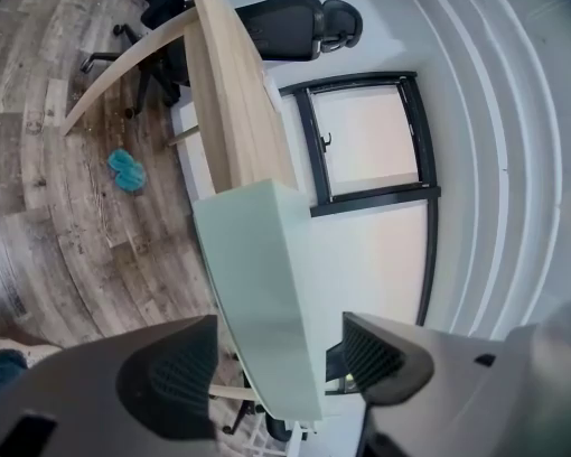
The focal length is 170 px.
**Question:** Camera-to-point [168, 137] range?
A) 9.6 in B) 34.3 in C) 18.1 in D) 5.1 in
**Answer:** B

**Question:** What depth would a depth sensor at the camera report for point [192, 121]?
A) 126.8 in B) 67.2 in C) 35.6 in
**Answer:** C

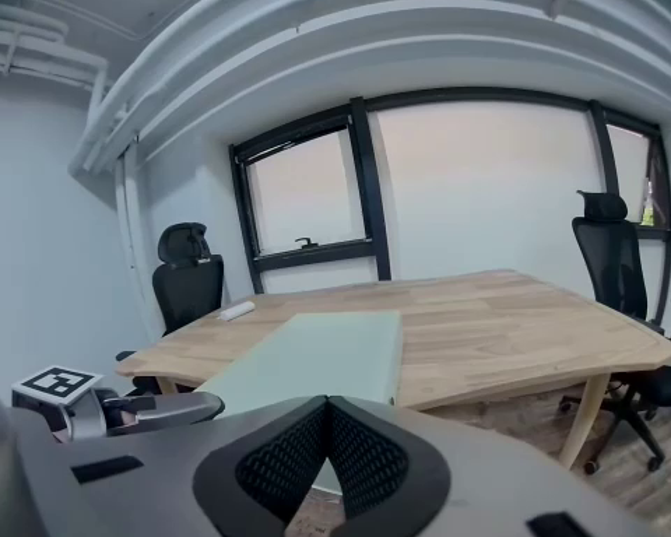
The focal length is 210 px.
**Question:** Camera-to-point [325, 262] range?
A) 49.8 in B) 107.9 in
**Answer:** A

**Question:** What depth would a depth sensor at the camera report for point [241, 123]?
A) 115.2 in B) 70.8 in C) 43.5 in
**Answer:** C

